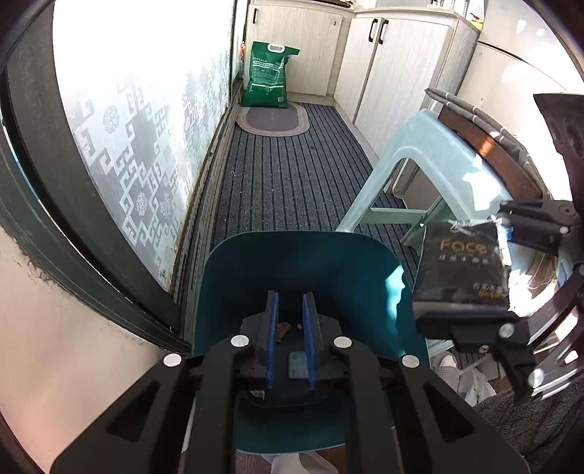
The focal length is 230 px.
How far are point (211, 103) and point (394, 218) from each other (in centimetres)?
59.0

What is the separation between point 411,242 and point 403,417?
26.47 inches

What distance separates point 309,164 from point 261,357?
822 millimetres

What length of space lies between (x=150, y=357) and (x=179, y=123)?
364 millimetres

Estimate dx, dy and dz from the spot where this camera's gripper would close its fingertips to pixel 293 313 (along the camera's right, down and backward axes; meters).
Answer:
(0.008, 0.104, -0.289)

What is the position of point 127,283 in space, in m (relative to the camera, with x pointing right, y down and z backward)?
(-0.171, 0.044, -0.189)

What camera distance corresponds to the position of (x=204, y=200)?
0.522m

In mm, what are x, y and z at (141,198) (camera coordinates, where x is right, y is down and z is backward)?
(-184, -53, -229)

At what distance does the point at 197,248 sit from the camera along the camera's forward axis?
45.8 cm

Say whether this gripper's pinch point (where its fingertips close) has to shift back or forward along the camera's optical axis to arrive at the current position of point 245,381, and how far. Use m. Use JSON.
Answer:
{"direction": "back", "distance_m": 0.064}

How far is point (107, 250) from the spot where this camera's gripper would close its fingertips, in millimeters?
168

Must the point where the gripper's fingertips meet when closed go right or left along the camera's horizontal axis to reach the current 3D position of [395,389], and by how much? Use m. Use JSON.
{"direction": "right", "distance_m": 0.038}

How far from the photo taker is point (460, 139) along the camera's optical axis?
178mm

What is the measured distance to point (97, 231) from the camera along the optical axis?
5.40 inches

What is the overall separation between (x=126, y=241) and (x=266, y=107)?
1.218m

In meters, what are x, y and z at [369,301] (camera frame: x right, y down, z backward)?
(0.112, 0.086, -0.295)

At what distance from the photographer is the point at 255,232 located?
240 millimetres

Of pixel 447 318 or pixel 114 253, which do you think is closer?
pixel 447 318

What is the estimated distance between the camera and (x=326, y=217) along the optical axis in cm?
67.0

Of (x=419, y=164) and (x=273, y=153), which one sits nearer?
(x=419, y=164)

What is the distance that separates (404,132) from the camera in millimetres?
258

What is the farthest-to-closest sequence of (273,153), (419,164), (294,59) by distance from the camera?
(294,59) → (273,153) → (419,164)

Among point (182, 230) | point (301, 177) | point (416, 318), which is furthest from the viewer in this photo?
point (301, 177)

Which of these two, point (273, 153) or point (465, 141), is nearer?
point (465, 141)

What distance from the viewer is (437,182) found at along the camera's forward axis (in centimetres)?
21.0

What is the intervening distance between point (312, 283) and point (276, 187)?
1.514 ft

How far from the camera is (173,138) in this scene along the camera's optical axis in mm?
312
